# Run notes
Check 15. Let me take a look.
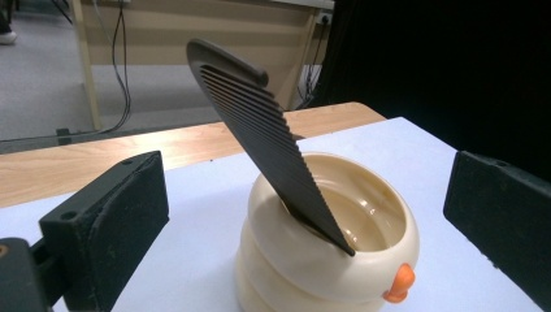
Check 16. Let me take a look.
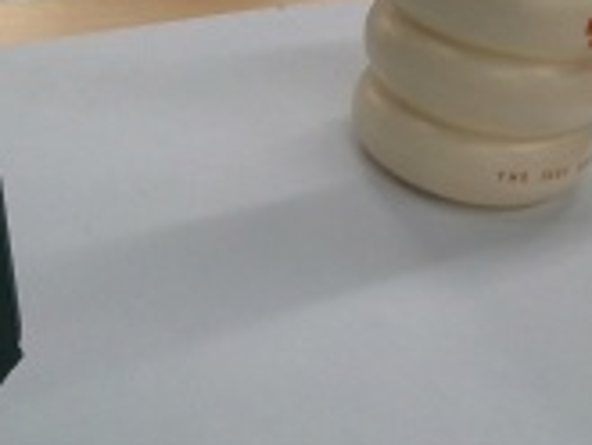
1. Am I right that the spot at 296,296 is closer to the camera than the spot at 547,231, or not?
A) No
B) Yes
B) Yes
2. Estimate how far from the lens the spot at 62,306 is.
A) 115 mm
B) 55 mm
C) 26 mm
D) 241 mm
D) 241 mm
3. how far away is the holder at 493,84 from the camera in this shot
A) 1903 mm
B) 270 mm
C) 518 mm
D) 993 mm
B) 270 mm
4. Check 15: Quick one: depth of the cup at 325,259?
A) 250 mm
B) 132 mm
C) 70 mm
B) 132 mm
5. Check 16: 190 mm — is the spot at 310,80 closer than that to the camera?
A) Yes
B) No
B) No
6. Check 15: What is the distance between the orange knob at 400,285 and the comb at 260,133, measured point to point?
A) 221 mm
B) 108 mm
B) 108 mm
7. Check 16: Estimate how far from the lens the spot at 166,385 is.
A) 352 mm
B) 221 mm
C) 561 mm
B) 221 mm
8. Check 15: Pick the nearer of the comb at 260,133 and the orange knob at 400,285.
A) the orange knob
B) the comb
B) the comb
